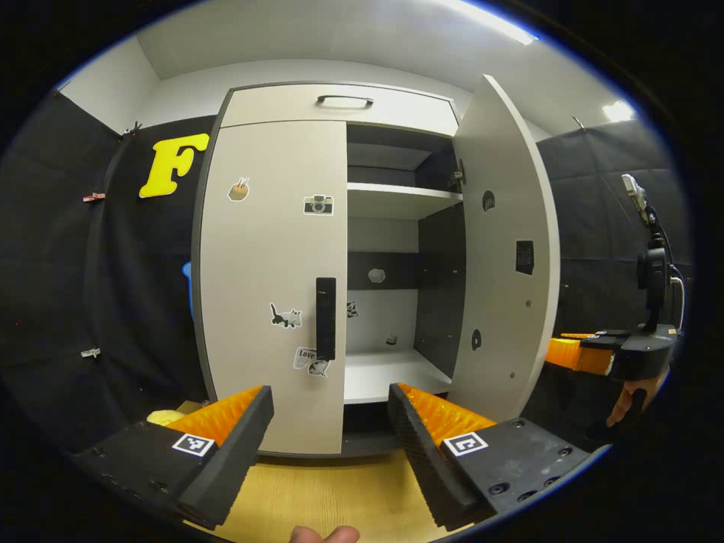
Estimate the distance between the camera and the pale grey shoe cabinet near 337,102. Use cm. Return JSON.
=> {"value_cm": 38.5}
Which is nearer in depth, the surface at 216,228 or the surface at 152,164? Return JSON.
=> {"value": "surface at 216,228"}
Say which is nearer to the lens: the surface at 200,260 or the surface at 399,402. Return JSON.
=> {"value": "surface at 399,402"}
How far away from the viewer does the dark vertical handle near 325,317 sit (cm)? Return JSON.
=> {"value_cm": 35.3}
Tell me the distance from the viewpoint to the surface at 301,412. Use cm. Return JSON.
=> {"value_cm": 38.6}
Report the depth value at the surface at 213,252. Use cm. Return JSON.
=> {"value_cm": 34.9}
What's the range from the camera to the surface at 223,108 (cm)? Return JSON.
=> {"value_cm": 33.9}
